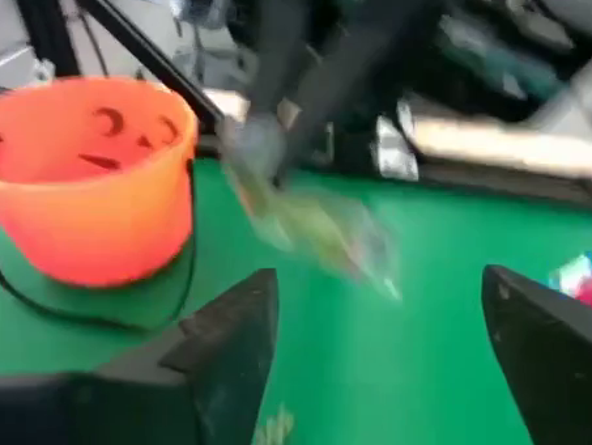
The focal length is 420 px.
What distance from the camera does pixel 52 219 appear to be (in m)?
0.319

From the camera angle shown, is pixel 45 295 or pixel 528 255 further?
pixel 528 255

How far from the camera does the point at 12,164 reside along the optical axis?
399mm

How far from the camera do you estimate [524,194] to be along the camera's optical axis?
20.73 inches

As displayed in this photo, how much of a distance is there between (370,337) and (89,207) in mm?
248

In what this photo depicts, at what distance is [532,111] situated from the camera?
0.531 feet

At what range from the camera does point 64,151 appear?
0.441 metres

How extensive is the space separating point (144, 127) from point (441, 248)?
0.339m

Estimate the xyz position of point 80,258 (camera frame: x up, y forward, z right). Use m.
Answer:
(-0.028, 0.355, -0.170)

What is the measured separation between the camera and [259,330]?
9.0cm

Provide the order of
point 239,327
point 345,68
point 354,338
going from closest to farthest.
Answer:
point 239,327
point 345,68
point 354,338

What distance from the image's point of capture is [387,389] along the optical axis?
13.41 inches

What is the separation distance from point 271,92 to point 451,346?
324 millimetres

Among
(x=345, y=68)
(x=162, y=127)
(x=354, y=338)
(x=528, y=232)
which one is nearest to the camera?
(x=345, y=68)

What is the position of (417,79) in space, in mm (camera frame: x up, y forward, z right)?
(52, 151, 44)

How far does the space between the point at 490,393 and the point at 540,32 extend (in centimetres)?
30.0

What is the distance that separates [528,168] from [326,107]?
0.550m

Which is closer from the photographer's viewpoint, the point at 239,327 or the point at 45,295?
the point at 239,327

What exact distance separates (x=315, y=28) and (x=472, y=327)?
0.339 metres

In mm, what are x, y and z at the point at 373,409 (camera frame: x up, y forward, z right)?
(-146, 329, 61)

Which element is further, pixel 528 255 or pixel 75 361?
pixel 528 255

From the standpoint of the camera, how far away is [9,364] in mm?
351

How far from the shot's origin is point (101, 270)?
1.217 ft
